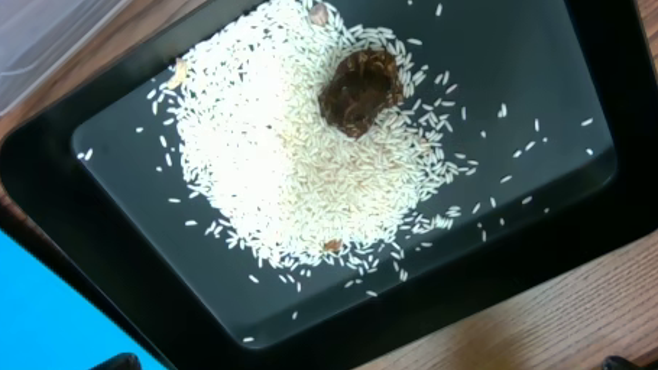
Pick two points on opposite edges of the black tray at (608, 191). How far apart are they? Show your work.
Physical size ≈ 27.3 cm
Edge pixels: (81, 267), (637, 17)
Size in the image = √((637 − 81)² + (267 − 17)²) = 610 px
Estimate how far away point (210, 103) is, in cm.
23.1
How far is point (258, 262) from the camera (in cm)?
27.1
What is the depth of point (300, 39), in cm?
21.9
